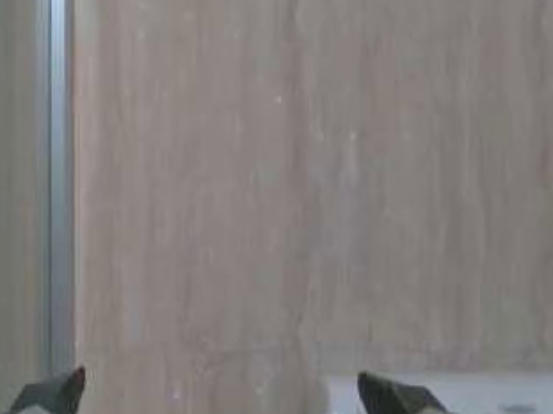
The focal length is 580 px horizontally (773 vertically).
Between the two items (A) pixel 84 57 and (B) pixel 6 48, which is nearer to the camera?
(B) pixel 6 48

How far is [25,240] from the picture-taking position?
0.74 meters

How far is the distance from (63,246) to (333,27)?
48.9 centimetres

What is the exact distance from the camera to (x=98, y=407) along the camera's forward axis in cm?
82.3

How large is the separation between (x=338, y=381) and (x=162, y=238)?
0.979 ft

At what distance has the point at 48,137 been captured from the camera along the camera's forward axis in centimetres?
79.3

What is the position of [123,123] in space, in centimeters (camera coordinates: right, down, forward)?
(-23.7, -9.5, 85.5)

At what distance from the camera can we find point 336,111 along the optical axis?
3.049 feet

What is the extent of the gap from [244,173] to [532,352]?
0.50 metres

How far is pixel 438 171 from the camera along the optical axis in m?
0.96

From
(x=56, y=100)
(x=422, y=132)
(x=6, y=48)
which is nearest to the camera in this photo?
(x=6, y=48)

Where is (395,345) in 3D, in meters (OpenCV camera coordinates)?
(0.179, 0.163, 0.932)

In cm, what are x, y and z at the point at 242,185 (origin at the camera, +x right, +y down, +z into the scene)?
(-5.8, -2.4, 89.1)

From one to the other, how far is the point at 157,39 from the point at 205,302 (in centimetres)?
31.2

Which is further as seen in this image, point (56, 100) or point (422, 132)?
point (422, 132)

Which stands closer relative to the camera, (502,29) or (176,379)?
(176,379)

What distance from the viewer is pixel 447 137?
0.96m

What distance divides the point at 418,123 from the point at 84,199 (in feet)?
1.75

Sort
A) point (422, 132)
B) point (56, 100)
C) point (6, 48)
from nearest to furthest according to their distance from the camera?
point (6, 48), point (56, 100), point (422, 132)

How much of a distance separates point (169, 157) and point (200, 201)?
0.07m

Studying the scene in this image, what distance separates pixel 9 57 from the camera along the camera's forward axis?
690 millimetres

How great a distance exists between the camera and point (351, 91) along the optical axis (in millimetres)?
936

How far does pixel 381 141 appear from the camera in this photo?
0.94 m
